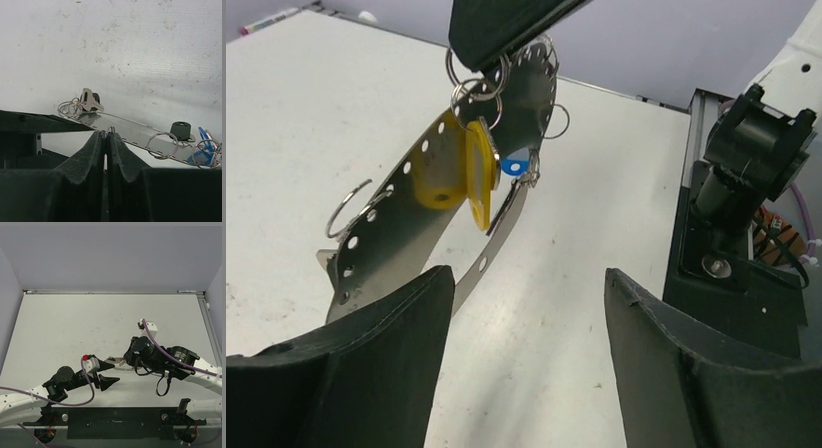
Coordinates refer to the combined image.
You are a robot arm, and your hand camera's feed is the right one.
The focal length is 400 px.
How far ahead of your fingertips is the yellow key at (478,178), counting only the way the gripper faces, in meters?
Approximately 0.030 meters

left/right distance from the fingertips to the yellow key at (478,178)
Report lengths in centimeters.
1.9 centimeters left

